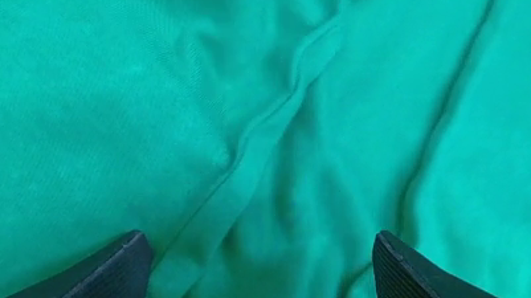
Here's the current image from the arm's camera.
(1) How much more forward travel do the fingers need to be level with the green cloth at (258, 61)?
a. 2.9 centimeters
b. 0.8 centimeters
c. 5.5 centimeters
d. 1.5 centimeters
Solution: c
